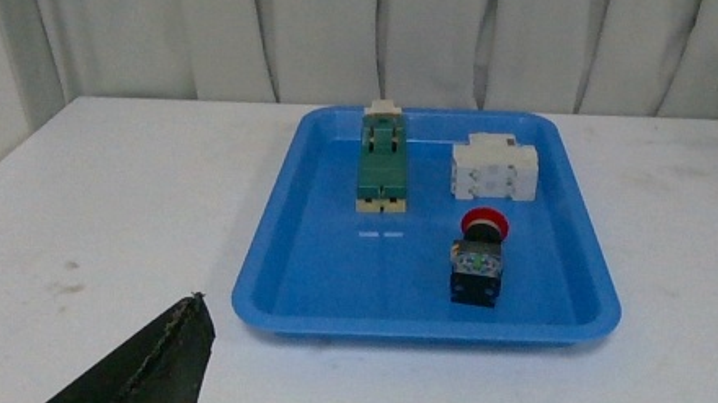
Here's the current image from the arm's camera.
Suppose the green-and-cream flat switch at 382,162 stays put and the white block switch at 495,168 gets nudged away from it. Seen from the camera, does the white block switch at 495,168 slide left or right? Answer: Right.
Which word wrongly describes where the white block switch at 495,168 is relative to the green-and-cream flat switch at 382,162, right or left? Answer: Left.
